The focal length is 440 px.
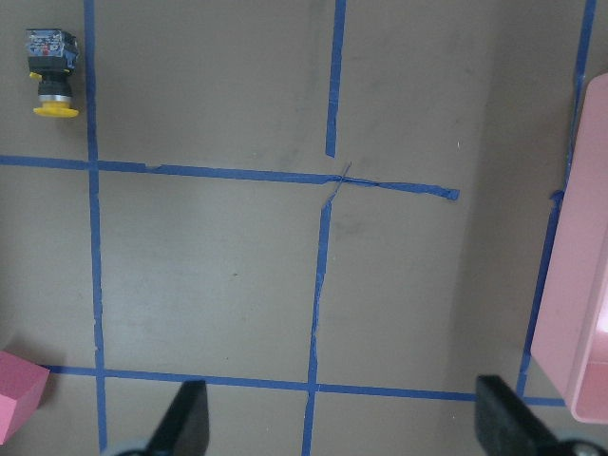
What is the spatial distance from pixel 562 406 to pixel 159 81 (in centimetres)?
56.1

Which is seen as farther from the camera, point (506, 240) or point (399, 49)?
point (506, 240)

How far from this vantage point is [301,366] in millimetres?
495

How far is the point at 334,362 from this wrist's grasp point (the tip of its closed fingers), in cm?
34.5

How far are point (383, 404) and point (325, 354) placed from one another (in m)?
0.090

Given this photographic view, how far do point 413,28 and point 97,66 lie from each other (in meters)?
0.309

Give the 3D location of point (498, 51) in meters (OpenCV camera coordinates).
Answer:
(0.185, -0.170, 0.421)

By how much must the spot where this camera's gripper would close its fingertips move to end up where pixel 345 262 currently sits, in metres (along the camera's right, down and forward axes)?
(0.030, -0.023, 0.308)

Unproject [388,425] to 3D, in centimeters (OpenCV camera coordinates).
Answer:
(9.6, 22.6, 50.8)

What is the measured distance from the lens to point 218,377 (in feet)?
1.641

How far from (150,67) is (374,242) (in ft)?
0.932

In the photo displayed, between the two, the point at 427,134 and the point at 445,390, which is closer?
the point at 427,134

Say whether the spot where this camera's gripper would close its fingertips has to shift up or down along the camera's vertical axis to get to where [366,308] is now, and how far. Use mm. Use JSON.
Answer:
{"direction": "down", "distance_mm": 28}

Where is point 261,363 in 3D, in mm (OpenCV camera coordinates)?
(-49, 150, 495)

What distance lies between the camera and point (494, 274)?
1.533 feet

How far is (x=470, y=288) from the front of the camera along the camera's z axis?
471 mm

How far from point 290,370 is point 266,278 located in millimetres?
111

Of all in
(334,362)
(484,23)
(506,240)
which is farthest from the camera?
(334,362)

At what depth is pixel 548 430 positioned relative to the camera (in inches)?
4.46

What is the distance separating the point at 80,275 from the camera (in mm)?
477

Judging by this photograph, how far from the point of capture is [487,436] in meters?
0.136

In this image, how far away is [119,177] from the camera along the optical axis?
0.454m

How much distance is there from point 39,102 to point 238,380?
0.360 metres

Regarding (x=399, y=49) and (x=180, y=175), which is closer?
(x=399, y=49)

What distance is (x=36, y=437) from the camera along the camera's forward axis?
52.0 centimetres

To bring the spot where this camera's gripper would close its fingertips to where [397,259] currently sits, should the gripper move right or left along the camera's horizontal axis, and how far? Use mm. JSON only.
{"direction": "right", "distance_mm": 85}

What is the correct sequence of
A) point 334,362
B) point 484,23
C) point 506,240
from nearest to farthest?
point 484,23, point 506,240, point 334,362
